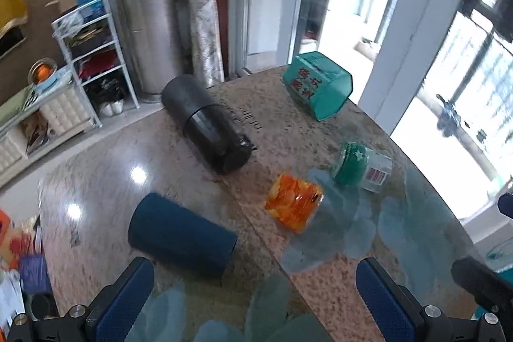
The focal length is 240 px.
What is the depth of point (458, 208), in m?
1.28
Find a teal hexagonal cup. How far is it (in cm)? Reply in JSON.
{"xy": [319, 86], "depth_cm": 36.1}
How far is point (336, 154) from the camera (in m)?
0.39
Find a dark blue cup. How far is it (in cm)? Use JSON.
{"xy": [181, 240], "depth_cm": 24.4}
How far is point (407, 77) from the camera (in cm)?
58.4
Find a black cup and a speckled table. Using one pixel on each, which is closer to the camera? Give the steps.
Black cup: at (207, 125), depth ≈ 31.9 cm
Speckled table: at (323, 283), depth ≈ 29.0 cm
Comparison: 29.0 < 31.9
Closer to the camera: speckled table
